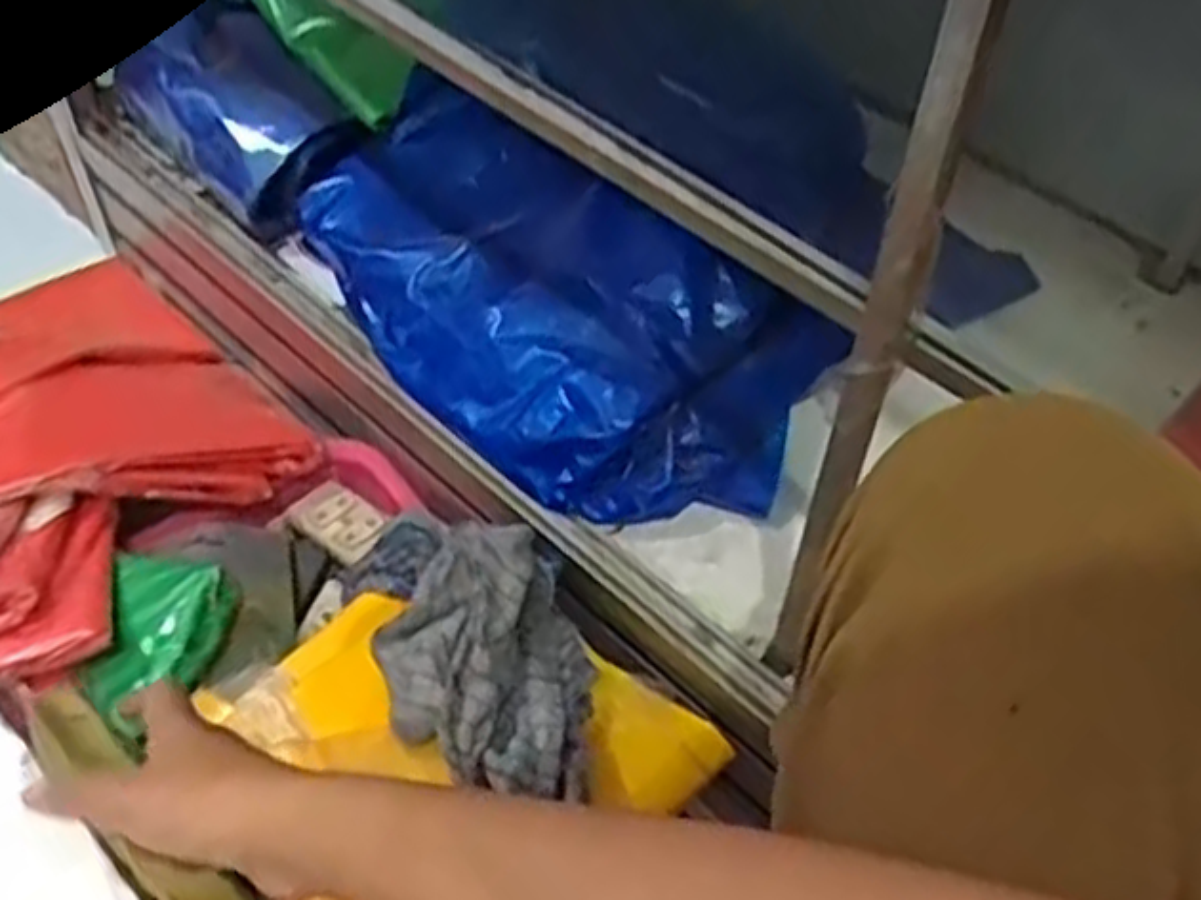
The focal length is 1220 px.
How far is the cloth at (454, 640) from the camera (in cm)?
59.9
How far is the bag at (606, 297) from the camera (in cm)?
72.5
